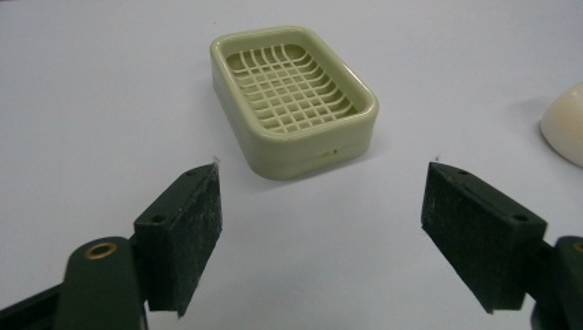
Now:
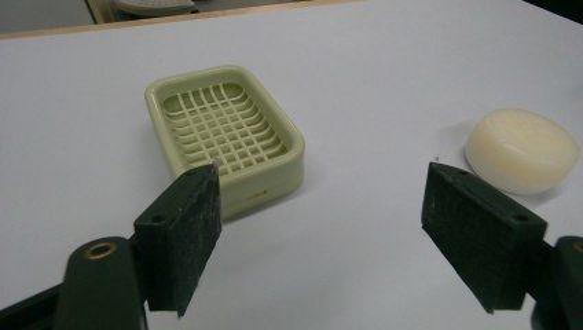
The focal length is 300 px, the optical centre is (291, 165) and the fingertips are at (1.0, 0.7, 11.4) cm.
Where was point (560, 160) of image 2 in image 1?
out of view
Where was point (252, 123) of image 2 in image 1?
[317, 84]
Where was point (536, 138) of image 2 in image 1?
out of view
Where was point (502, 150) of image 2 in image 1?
out of view
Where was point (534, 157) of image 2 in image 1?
out of view
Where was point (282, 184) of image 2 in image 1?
[353, 145]
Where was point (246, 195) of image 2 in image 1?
[316, 154]
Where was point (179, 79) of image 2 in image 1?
[242, 36]
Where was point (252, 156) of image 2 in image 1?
[319, 115]
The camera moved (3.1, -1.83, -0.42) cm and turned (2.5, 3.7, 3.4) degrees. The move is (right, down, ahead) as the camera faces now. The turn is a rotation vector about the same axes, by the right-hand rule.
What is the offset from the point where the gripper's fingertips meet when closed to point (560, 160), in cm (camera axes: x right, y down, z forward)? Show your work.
Match in image 1: out of view, so can't triangulate
Estimated depth: about 19.9 cm
Right of the camera: about 18.1 cm
Down from the camera: about -0.3 cm
Offset = (right, down, depth) - fingertips = (18.1, -0.3, 19.9) - (1.0, 0.7, 11.4) = (17.1, -1.0, 8.5) cm
Is that point where the fingertips would close? no
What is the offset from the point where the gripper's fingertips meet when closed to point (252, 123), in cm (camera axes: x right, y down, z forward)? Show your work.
Match in image 1: (317, 84)
Lens distortion: small
Corrected for the turn = (317, 84) rotated by (-2.5, -3.7, -3.4) degrees = (293, 97)
Disparity in x = 293 - 252 = 41 px
Pixels from centre = 293 - 291 = 2 px
Depth = (focal length * move right - pixels from centre * move ahead) / disparity = (300 * 3.1 - 2 * (-0.42)) / 41 = (930 - (-0.84)) / 41 = 930.84 / 41 = 22.7 cm
Right of the camera = (x - centre x) * depth / focal length = (252 - 291) * 22.7 / 300 = -3.0 cm
Down from the camera = (y - centre y) * depth / focal length = (123 - 165) * 22.7 / 300 = -3.2 cm
Offset = (right, down, depth) - fingertips = (-3.0, -3.2, 22.7) - (1.0, 0.7, 11.4) = (-4.0, -3.9, 11.3) cm
Is that point where the fingertips would close? no
